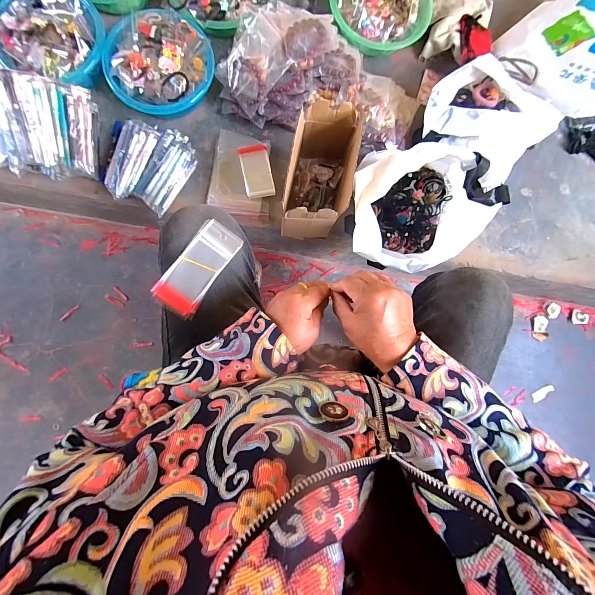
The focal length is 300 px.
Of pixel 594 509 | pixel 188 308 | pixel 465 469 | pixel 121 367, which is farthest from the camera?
pixel 121 367

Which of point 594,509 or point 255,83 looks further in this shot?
point 255,83

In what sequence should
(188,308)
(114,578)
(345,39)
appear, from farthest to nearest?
(345,39) > (188,308) > (114,578)

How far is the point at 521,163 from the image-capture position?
74.1 cm

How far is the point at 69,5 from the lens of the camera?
0.604 m

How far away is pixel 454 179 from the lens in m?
0.674

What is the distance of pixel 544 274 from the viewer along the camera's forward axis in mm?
740

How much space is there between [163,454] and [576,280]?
986mm

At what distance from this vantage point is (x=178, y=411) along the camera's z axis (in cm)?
23.6

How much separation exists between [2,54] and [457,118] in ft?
3.126

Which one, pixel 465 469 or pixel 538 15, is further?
pixel 538 15

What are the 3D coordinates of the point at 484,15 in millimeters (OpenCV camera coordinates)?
(468, -705, 740)

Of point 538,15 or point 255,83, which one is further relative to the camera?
point 538,15

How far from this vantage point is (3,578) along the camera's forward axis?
139 mm

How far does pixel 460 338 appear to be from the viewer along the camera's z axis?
0.425 metres

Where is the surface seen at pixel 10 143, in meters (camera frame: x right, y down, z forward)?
(-0.549, -0.295, 0.567)

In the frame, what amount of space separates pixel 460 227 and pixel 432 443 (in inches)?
20.61

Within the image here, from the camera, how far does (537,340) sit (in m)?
0.927

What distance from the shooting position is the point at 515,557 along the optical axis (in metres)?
0.122

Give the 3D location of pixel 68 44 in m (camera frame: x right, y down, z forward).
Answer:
(-0.465, -0.513, 0.601)

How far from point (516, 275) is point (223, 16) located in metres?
0.914

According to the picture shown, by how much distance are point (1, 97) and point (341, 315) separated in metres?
0.723

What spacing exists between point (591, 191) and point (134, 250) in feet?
4.090
